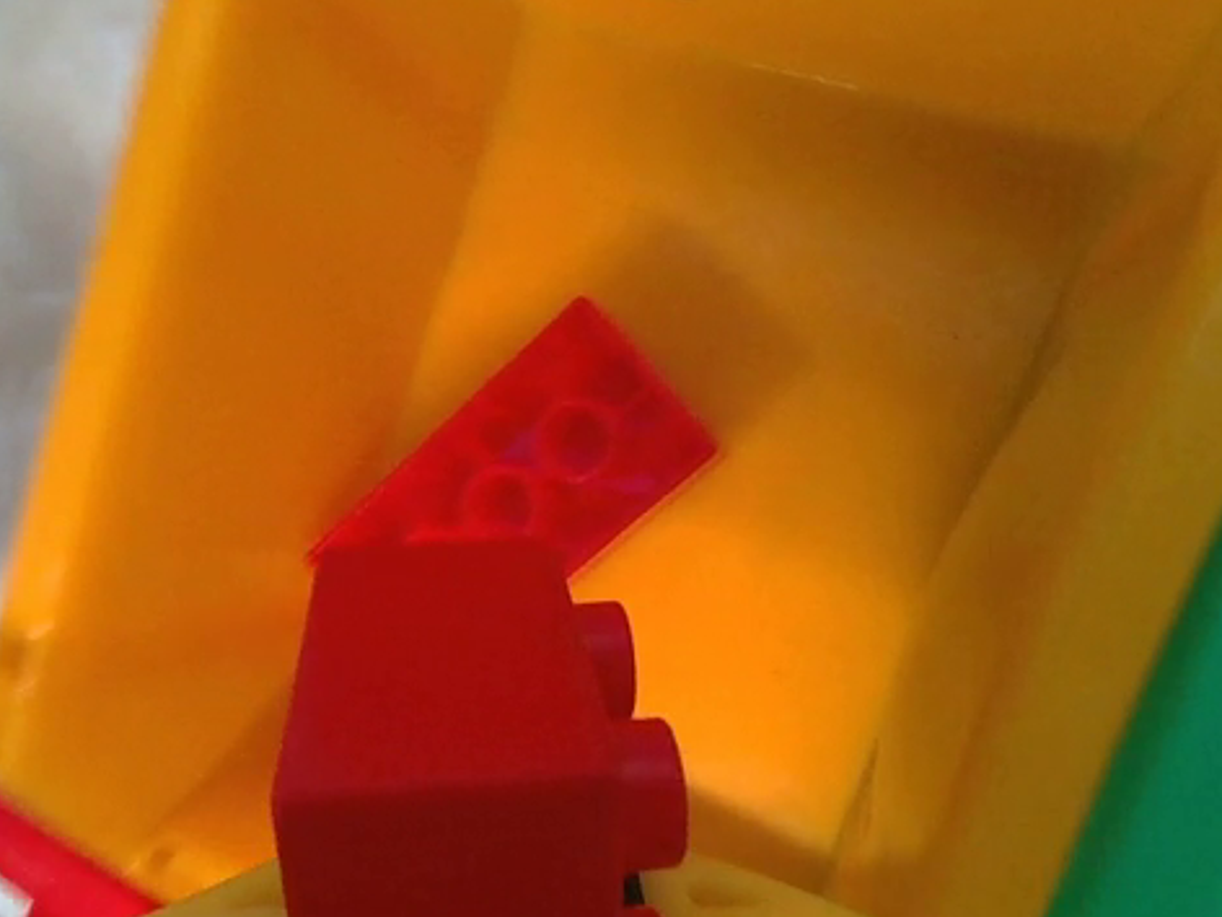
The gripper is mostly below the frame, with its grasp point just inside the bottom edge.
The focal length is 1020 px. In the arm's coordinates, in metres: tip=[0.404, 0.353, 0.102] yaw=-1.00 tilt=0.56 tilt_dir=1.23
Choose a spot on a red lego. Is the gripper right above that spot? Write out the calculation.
Red lego: pixel (451, 814)
Spot straight below the gripper: (679, 710)
Gap right in the picture ~ 0.012 m (as if seen from straight overhead; perspective puts the point's pixel left of the landing spot)
Gap up in the picture ~ 0.020 m (as if seen from straight overhead; perspective puts the point's pixel below the landing spot)
Picture right, in the arm's axes = (cos(yaw), sin(yaw)) = (cos(-1.00), sin(-1.00)) = (0.540, -0.841)
Picture up, in the arm's axes = (-sin(yaw), cos(yaw)) = (0.841, 0.540)
Move = gap right * picture right + gap up * picture up = 0.012 * (0.540, -0.841) + 0.020 * (0.841, 0.540) = (0.023, 0.001) m
New position = tip + move = (0.404, 0.353) + (0.023, 0.001) = (0.427, 0.354) m
Length of the move = sqrt(0.023**2 + 0.001**2) = 0.023 m
Lined up (within 0.02 m)? 0.023 >= 0.02, so no
